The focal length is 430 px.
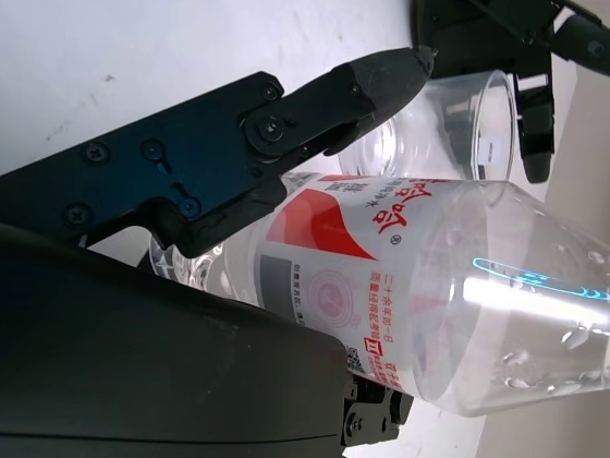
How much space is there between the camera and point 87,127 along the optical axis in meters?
0.155

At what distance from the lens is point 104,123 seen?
159 millimetres

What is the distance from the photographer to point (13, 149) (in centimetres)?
13.9

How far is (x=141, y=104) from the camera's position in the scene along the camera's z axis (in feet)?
0.555

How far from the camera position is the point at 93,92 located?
0.156 metres

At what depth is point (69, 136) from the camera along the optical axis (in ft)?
0.495

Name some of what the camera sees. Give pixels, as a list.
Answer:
- bottle (451, 296)
